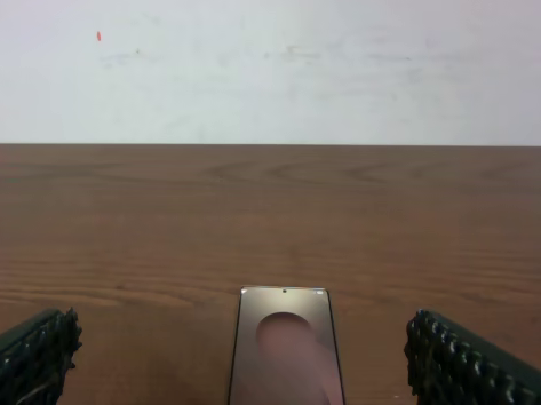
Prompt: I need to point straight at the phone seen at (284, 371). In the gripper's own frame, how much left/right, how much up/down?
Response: right by 2.9 cm, down by 14.7 cm

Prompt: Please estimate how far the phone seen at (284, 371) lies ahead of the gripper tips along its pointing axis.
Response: 10.7 cm

